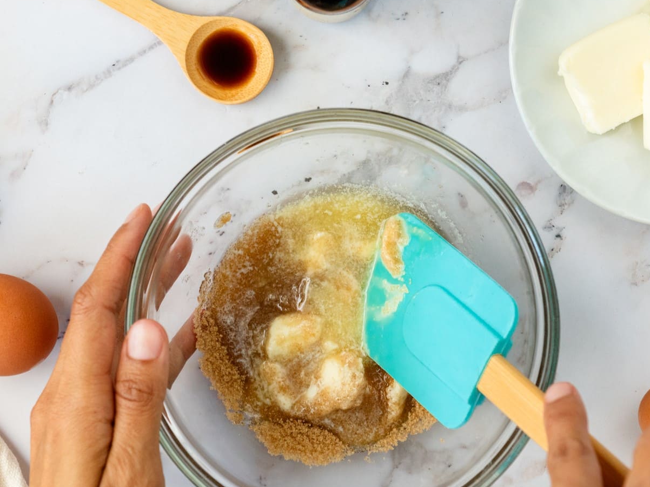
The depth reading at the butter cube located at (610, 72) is 15.2 in.
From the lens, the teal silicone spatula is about 14.2 in away.
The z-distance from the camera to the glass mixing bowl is 16.2 in.
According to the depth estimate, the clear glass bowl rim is 14.9 in from the camera.
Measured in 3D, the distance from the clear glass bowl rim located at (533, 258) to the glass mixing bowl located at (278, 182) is 4.9 in.
